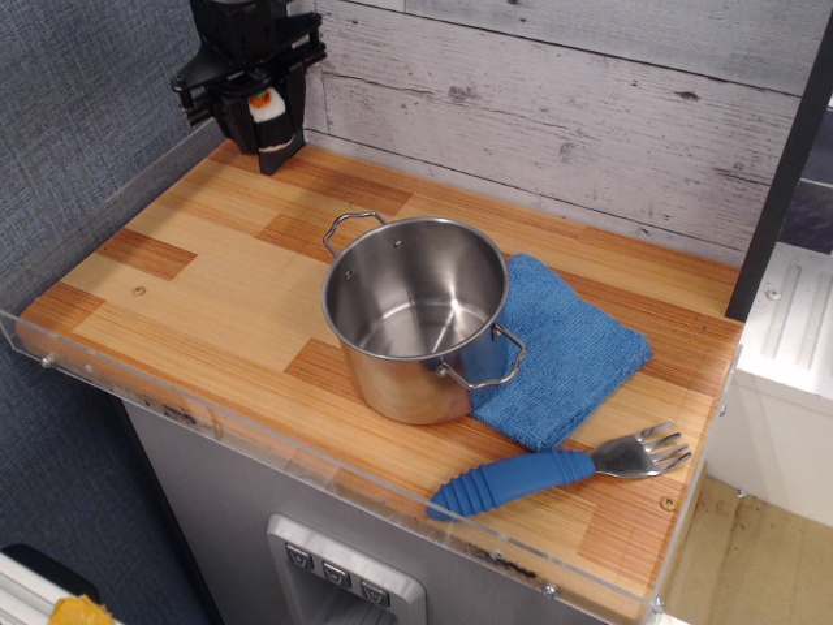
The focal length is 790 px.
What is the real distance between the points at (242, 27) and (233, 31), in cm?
0.6
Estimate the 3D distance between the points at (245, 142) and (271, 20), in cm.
7.9
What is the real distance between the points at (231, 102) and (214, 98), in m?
0.012
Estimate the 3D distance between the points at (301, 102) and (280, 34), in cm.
4.5
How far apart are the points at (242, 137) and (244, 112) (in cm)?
1.8
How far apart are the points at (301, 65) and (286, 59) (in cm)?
0.9
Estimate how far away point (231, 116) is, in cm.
47.3
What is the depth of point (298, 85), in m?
0.494
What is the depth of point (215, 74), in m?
0.455
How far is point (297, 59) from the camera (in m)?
0.486
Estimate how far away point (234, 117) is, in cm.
47.5
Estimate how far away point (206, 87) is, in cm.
47.3
